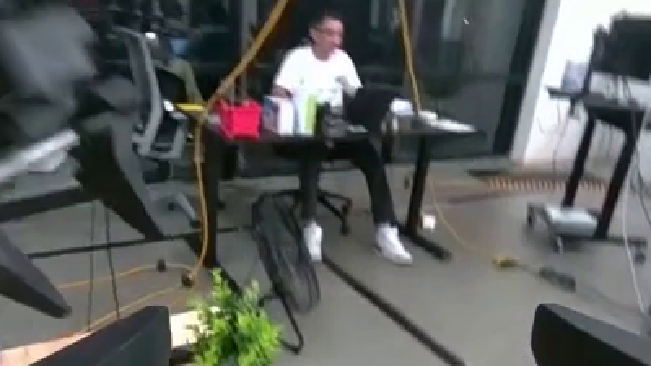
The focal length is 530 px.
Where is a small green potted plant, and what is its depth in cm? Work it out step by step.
Location: (228, 324)
Edge pixels: (195, 323), (275, 355)
Apparent span = √((275 - 195)² + (355 - 323)²) = 86 px
Actual span ≈ 10.5 cm
Depth = focal length · actual span / apparent span = 530 · 10.5 / 86 = 64.7 cm
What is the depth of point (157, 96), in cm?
309.7
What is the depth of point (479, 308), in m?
2.733
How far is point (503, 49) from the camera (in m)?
5.076
